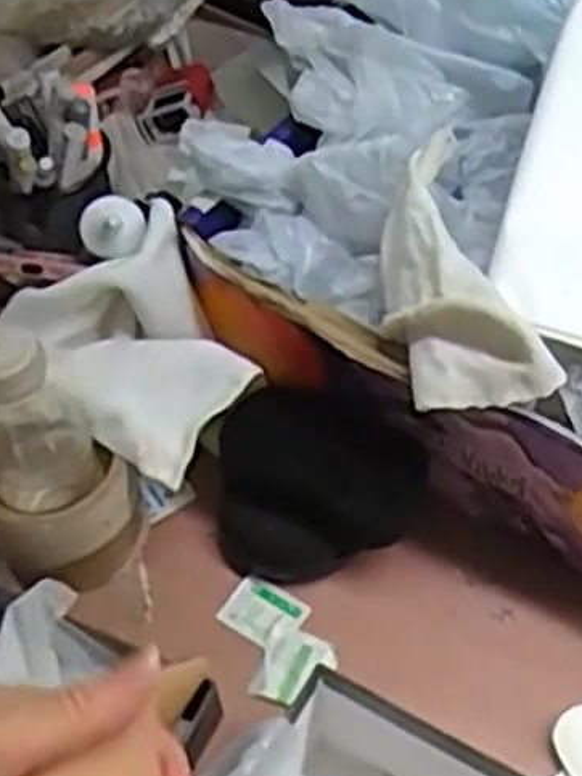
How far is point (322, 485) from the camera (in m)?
0.682
